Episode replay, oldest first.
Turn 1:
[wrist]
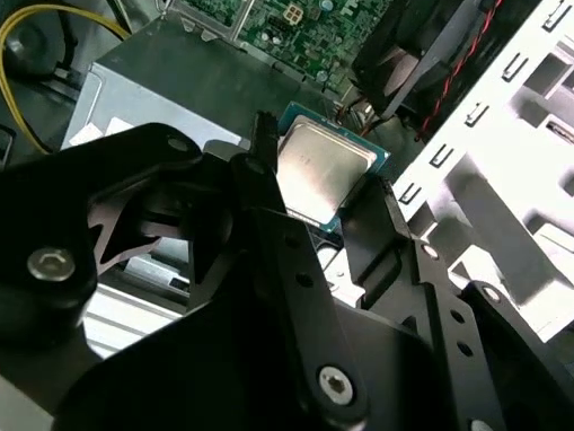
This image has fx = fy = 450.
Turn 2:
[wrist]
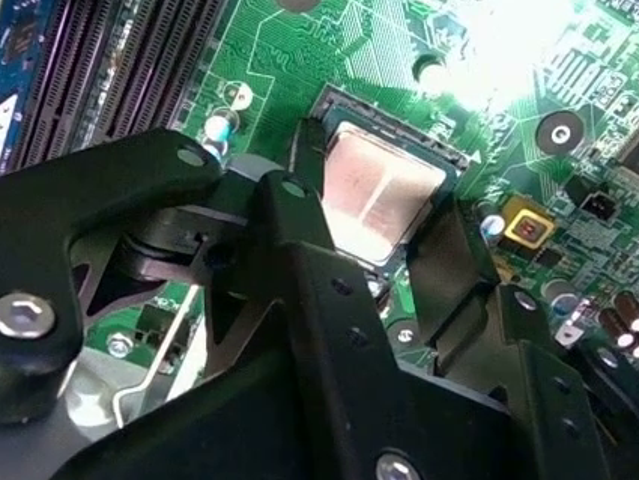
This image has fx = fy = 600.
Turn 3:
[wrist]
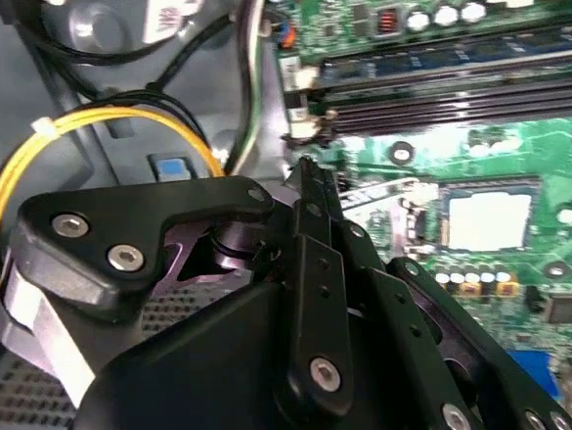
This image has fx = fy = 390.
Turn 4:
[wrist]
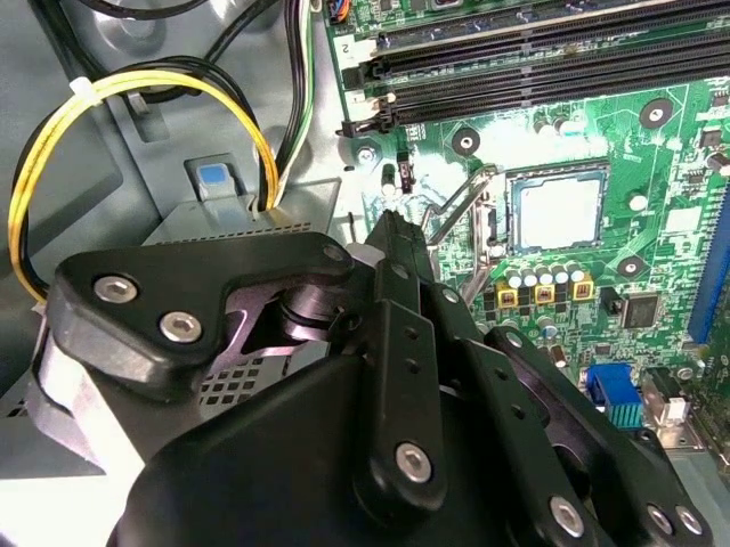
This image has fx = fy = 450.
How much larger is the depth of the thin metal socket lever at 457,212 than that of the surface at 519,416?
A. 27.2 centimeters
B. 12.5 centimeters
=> B. 12.5 centimeters
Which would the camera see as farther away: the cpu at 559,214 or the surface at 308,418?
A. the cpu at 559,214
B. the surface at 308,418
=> A. the cpu at 559,214
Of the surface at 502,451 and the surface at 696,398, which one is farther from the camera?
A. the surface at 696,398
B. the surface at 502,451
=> A. the surface at 696,398
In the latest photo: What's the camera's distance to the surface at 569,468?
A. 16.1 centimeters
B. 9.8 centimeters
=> B. 9.8 centimeters
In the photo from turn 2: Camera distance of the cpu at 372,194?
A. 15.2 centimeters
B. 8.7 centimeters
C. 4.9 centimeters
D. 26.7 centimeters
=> A. 15.2 centimeters
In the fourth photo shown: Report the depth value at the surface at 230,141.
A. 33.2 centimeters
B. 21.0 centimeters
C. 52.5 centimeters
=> B. 21.0 centimeters
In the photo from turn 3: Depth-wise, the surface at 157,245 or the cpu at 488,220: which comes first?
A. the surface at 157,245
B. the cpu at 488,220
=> A. the surface at 157,245
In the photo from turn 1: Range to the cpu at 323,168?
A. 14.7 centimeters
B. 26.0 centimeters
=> A. 14.7 centimeters
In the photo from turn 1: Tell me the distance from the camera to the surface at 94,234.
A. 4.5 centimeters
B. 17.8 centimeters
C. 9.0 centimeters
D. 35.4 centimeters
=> C. 9.0 centimeters
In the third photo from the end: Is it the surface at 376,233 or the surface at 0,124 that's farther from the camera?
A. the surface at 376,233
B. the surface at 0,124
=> A. the surface at 376,233
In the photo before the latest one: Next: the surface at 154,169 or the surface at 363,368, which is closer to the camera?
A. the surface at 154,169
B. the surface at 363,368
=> B. the surface at 363,368
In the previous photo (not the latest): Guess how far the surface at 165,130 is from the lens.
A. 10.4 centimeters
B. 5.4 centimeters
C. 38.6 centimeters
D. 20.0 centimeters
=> D. 20.0 centimeters
